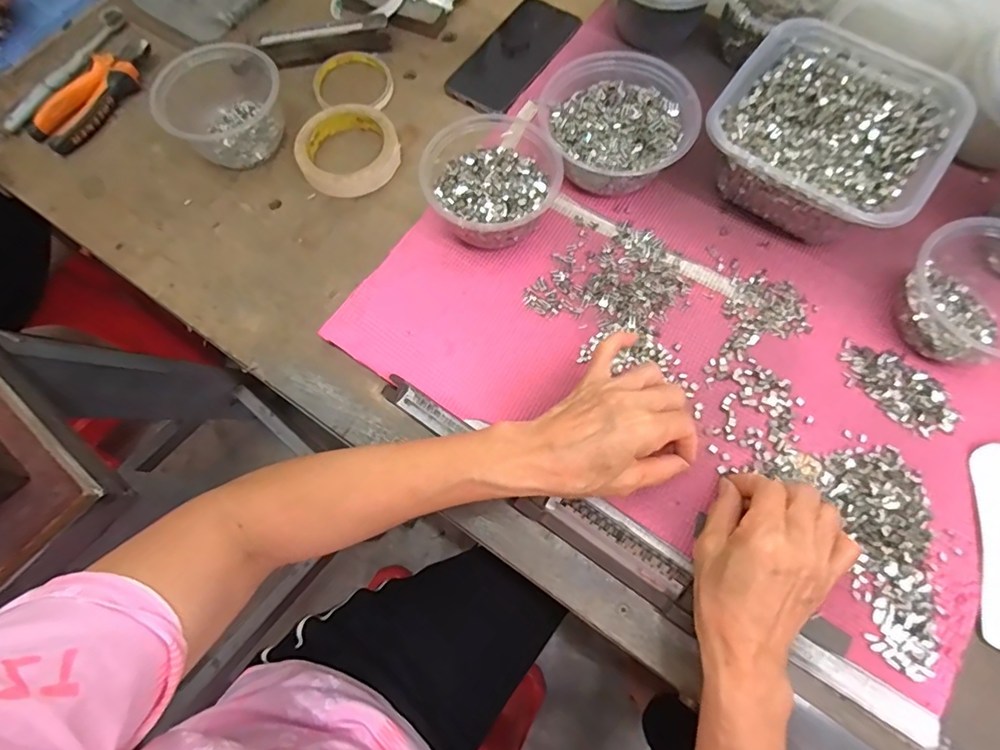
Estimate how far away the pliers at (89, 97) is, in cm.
53.0
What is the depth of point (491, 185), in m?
0.418
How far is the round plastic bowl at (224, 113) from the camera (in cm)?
49.7
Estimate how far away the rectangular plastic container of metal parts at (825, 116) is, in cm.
44.6
